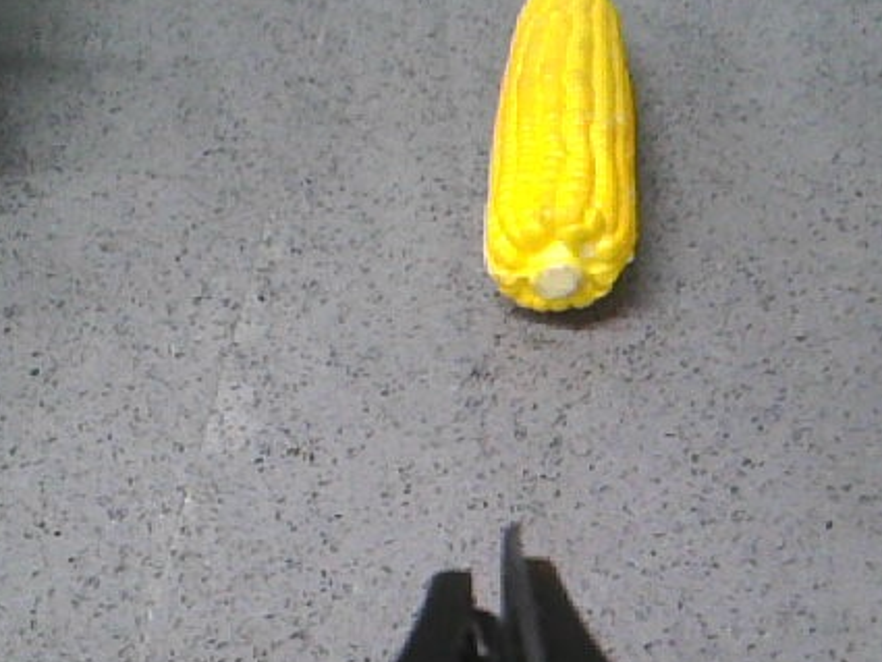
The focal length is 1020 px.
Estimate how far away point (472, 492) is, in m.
0.303
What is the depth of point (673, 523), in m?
0.294
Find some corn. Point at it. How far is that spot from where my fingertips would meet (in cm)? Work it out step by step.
Where the fingertips would meet: at (503, 646), depth ≈ 11.7 cm
Corn: at (559, 235), depth ≈ 31.2 cm
Ahead = object depth − fingertip depth = 31.2 − 11.7 = 19.5 cm
Right of the fingertips ≈ 2.2 cm
Down from the fingertips ≈ -7.2 cm
Total distance = √(ahead² + right² + down²) = √(19.5² + 2.2² + (-7.2)²) = 20.9 cm
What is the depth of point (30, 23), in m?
0.463
